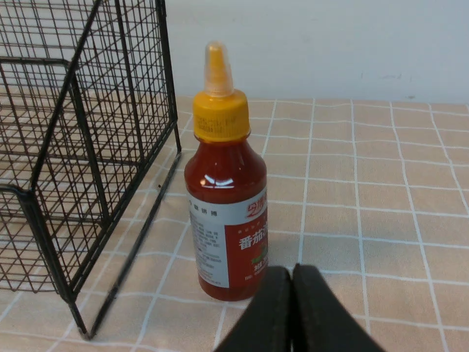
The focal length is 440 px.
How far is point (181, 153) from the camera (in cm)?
48.8
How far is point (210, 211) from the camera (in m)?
0.273
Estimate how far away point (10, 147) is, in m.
0.501
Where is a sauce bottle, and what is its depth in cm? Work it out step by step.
Location: (226, 195)
Opposite edges: (184, 173), (266, 171)
Apparent span = √((266 - 184)² + (173 - 171)²) = 82 px
Real span ≈ 5.1 cm
Distance from the camera = focal length × real span / apparent span = 440 × 5.1 / 82 = 27.4 cm
